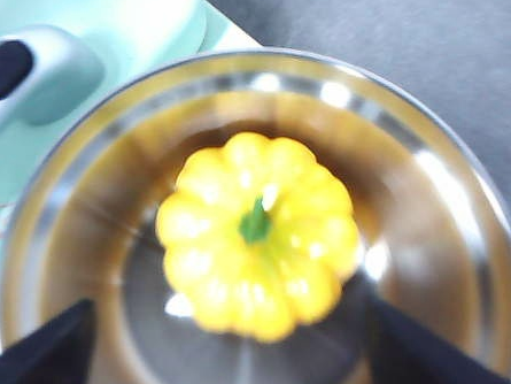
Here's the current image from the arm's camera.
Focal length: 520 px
- How far off are the gripper fingertips from the pumpkin? Round it. Write numbers in words.
- six centimetres
